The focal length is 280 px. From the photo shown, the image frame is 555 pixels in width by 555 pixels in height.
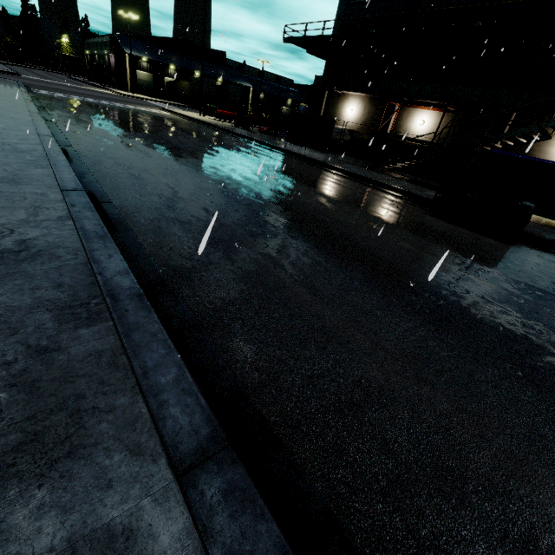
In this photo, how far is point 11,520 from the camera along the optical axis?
125 centimetres

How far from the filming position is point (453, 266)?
5.82m

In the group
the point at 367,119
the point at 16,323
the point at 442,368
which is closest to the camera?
the point at 16,323

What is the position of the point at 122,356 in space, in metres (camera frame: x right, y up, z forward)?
(-1.17, -0.60, 2.09)

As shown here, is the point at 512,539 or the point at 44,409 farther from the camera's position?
the point at 512,539

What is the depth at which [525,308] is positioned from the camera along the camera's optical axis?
4750 millimetres

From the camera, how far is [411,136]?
21750 millimetres

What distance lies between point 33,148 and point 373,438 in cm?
888

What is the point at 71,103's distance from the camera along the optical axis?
18.6 m

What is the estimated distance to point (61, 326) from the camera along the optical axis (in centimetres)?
222

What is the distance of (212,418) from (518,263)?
8.26m

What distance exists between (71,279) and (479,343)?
480 centimetres

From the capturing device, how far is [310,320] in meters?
3.34

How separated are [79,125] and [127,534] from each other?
50.4 feet

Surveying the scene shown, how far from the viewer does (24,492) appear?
4.37 feet

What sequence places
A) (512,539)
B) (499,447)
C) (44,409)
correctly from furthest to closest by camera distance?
(499,447)
(512,539)
(44,409)

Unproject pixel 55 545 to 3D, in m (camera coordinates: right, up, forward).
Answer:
(-0.96, -1.16, 1.21)

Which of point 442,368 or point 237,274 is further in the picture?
point 237,274

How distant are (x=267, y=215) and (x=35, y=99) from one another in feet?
63.9

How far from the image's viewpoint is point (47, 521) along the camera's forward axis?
4.15 ft

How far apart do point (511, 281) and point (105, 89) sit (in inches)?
2354

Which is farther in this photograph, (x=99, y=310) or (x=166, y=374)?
(x=99, y=310)

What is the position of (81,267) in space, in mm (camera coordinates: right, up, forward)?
(-2071, 106, 2939)
